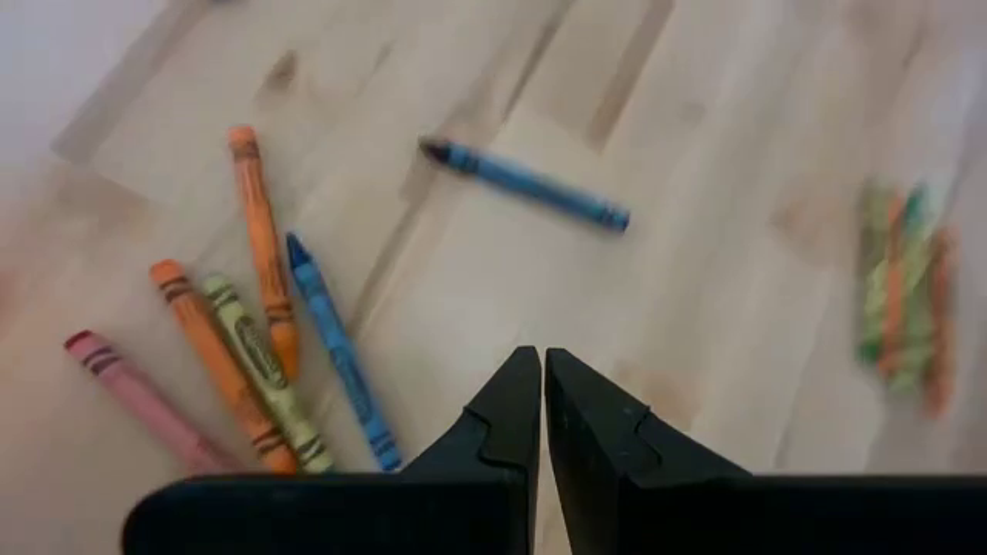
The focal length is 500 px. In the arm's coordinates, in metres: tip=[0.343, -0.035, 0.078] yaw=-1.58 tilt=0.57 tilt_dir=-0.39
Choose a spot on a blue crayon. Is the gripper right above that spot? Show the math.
Blue crayon: pixel (498, 171)
Going straight down, the gripper lands at: (473, 370)
Gap right in the image: about 0.009 m
Gap up in the image: about 0.078 m
Image right, in the arm's axes = (cos(yaw), sin(yaw)) = (cos(-1.58), sin(-1.58)) = (-0.009, -1.000)
Image up, in the arm's axes = (-sin(yaw), cos(yaw)) = (1.000, -0.009)
Move = gap right * image right + gap up * image up = 0.009 * (-0.009, -1.000) + 0.078 * (1.000, -0.009) = (0.078, -0.010) m
New position = tip + move = (0.343, -0.035) + (0.078, -0.010) = (0.421, -0.045) m
Distance to move = sqrt(0.078^2 + (-0.010)^2) = 0.079 m
Lined up (within 0.02 m)? 0.079 >= 0.02, so no
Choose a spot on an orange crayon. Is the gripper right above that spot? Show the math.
Orange crayon: pixel (266, 244)
Going straight down, the gripper lands at: (473, 370)
Gap right in the image: about -0.075 m
Gap up in the image: about 0.043 m
Image right, in the arm's axes = (cos(yaw), sin(yaw)) = (cos(-1.58), sin(-1.58)) = (-0.009, -1.000)
Image up, in the arm's axes = (-sin(yaw), cos(yaw)) = (1.000, -0.009)
Move = gap right * image right + gap up * image up = -0.075 * (-0.009, -1.000) + 0.043 * (1.000, -0.009) = (0.044, 0.075) m
New position = tip + move = (0.343, -0.035) + (0.044, 0.075) = (0.387, 0.040) m
Distance to move = sqrt(0.044^2 + 0.075^2) = 0.087 m
Lined up (within 0.02 m)? 0.087 >= 0.02, so no
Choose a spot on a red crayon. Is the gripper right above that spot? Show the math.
Red crayon: pixel (207, 461)
Going straight down, the gripper lands at: (473, 370)
Gap right in the image: about -0.090 m
Gap up in the image: about -0.030 m
Image right, in the arm's axes = (cos(yaw), sin(yaw)) = (cos(-1.58), sin(-1.58)) = (-0.009, -1.000)
Image up, in the arm's axes = (-sin(yaw), cos(yaw)) = (1.000, -0.009)
Move = gap right * image right + gap up * image up = -0.090 * (-0.009, -1.000) + (-0.030) * (1.000, -0.009) = (-0.029, 0.090) m
New position = tip + move = (0.343, -0.035) + (-0.029, 0.090) = (0.314, 0.055) m
Distance to move = sqrt((-0.029)^2 + 0.090^2) = 0.095 m
Lined up (within 0.02 m)? 0.095 >= 0.02, so no
